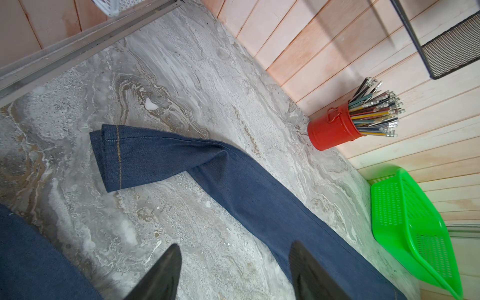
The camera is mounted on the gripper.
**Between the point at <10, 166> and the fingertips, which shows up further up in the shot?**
The point at <10, 166>.

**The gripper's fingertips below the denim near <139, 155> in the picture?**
Yes.

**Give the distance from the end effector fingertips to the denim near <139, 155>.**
~19.9 cm.

